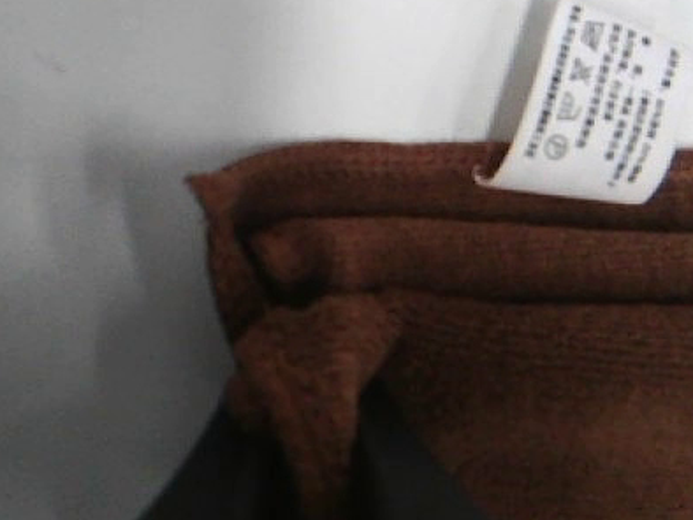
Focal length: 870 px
- camera depth of the surface at (539,353): 4.9 in.
- 3D dist the surface at (190,264) to the surface at (428,378): 1.4 in.
- the surface at (428,378) camera distance: 4.6 in.
